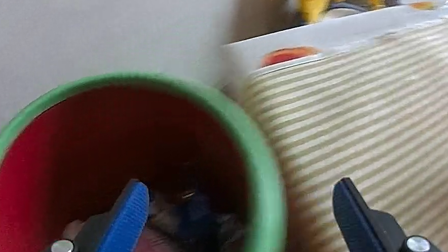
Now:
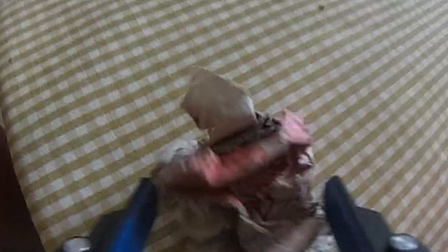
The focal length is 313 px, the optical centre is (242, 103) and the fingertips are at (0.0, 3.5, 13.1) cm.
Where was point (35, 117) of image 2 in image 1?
[316, 167]
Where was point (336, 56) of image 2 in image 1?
out of view
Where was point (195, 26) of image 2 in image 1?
[410, 109]
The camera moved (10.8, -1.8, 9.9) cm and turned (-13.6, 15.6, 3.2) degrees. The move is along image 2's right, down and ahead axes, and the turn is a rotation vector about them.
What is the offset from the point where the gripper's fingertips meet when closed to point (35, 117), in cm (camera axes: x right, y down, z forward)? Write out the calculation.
In image 1: (316, 167)
Lens distortion: too large to triangulate
Estimated depth ≈ 14.5 cm
Right of the camera ≈ -11.4 cm
Down from the camera ≈ 0.8 cm
Offset = (right, down, depth) − fingertips = (-11.4, 0.8, 14.5) − (0.0, 3.5, 13.1) = (-11.4, -2.7, 1.4) cm
Between the fingers? no
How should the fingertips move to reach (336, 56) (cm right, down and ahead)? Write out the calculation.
In image 1: out of view, so can't triangulate
Estimated depth ≈ 19.8 cm
Right of the camera ≈ 6.2 cm
Down from the camera ≈ -3.1 cm
Offset = (right, down, depth) − fingertips = (6.2, -3.1, 19.8) − (0.0, 3.5, 13.1) = (6.2, -6.6, 6.7) cm
Between the fingers? no
